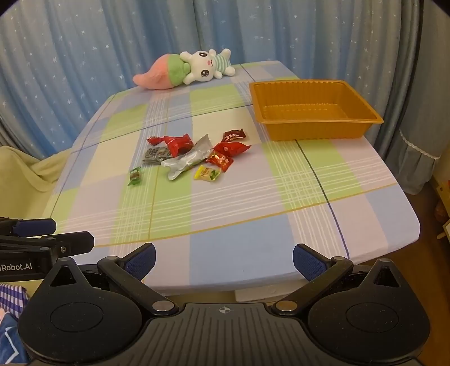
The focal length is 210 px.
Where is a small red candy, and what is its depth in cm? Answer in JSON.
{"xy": [230, 149], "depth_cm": 38.0}
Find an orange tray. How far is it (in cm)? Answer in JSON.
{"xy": [294, 109], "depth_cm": 48.3}
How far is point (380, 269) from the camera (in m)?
0.066
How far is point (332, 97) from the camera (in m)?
0.472
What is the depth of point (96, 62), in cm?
70.8
